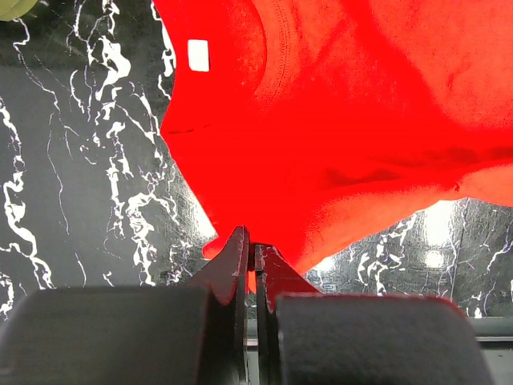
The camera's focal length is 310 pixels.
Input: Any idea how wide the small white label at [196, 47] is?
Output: 0.019 m
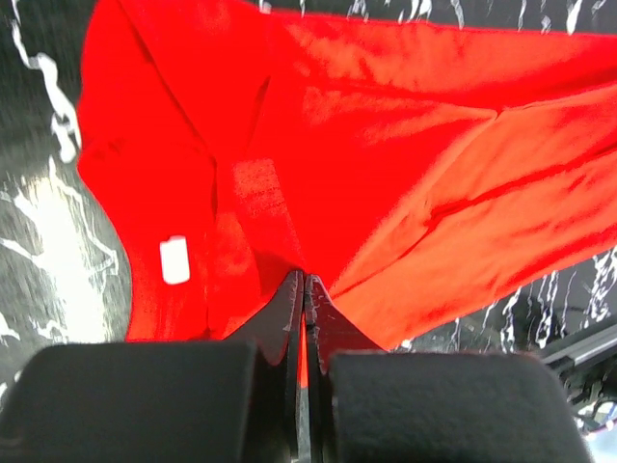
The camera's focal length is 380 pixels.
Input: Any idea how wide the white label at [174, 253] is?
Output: 0.015 m
